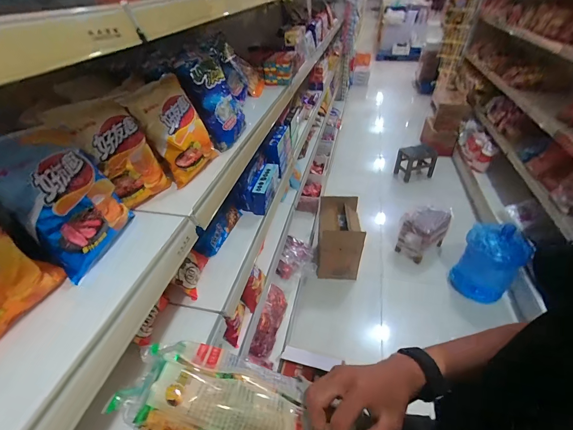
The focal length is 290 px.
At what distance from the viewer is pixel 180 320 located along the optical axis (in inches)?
30.49

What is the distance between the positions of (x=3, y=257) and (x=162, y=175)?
30.5 centimetres

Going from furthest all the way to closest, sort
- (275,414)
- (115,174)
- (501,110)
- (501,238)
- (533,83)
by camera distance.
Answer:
(501,110)
(533,83)
(501,238)
(115,174)
(275,414)

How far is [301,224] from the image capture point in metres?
2.035

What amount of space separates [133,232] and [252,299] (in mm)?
581

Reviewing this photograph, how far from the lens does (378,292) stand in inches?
79.03

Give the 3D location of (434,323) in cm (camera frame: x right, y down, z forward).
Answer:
(104.0, 76.0, 203.8)

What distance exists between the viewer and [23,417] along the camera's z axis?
1.487ft

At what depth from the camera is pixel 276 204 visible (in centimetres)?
168.3

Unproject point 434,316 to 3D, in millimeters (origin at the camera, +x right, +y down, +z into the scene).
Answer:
(1033, 710, 2031)

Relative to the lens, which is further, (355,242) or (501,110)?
(501,110)

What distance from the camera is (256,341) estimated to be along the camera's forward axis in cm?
125.6

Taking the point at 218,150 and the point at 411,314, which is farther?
the point at 411,314

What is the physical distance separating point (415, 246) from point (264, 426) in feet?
5.782

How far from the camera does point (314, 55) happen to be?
217.5 centimetres

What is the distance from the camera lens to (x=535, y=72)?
6.626ft

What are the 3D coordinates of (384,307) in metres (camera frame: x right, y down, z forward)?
(0.695, 0.657, 2.050)

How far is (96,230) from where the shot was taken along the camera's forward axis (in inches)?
18.34

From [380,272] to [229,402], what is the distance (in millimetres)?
1779

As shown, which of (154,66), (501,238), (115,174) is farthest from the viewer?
(501,238)

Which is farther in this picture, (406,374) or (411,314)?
(411,314)

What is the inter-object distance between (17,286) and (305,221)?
5.639 feet

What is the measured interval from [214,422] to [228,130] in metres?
0.643
